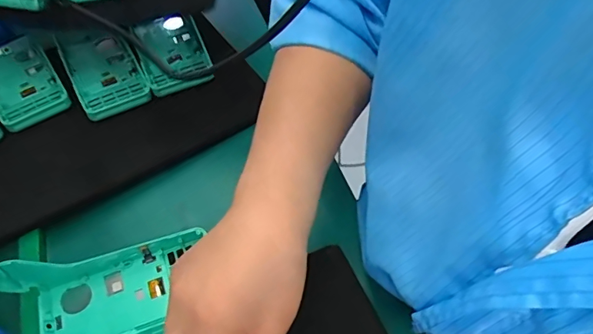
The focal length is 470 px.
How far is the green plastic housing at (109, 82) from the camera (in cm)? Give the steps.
Endpoints: (74, 32), (110, 117)
Real size ≈ 10.5 cm
Size in pixels = √((110 - 74)² + (117 - 32)²) = 92 px
Distance from the camera = focal length · real size / size in pixels = 470 · 10.5 / 92 = 53.6 cm
